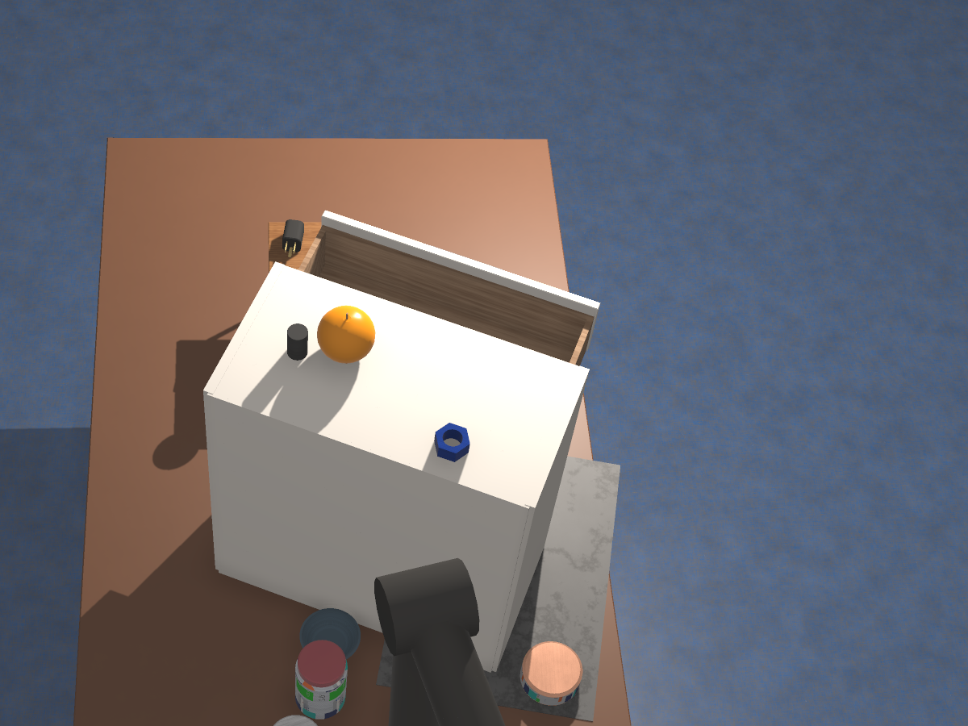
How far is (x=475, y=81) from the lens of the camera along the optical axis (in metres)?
4.283

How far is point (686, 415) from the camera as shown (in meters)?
3.749

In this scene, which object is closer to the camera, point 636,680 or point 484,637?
point 484,637

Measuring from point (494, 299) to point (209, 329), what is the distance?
613 mm

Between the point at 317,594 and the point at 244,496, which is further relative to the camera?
the point at 317,594

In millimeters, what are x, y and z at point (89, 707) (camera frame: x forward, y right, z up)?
(2289, -534, -467)

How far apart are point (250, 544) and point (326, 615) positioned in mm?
158

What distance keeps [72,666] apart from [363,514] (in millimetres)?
1348

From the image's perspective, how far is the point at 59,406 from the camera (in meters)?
3.606

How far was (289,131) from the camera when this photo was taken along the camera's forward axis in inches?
162.42

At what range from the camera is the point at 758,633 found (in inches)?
135.96

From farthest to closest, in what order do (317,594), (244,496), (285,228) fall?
1. (285,228)
2. (317,594)
3. (244,496)

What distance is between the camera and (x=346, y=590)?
2.332 meters

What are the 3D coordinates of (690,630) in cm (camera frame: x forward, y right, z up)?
(344.3, 42.1, -54.5)

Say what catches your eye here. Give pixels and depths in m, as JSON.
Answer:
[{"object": "plug", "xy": [293, 236], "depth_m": 2.514}, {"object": "nut", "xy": [455, 434], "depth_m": 2.044}]

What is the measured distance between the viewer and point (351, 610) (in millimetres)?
2372

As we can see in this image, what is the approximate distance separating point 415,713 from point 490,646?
1.507ft

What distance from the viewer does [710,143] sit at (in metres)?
4.237
